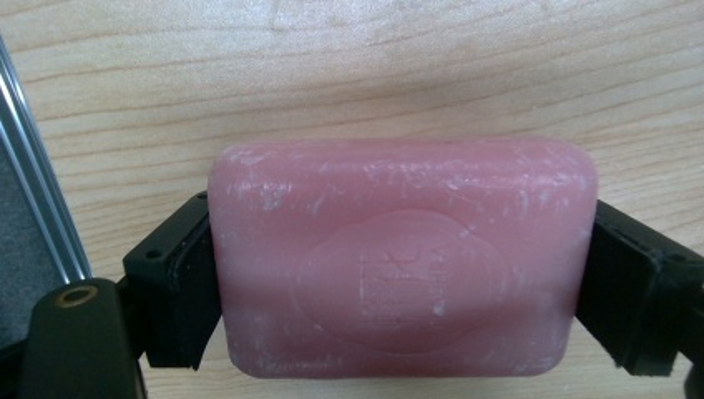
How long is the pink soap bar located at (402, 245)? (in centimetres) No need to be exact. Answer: 8 centimetres
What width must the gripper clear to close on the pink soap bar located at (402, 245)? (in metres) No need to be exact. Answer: 0.05 metres
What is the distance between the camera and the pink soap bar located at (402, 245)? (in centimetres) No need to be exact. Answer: 7 centimetres
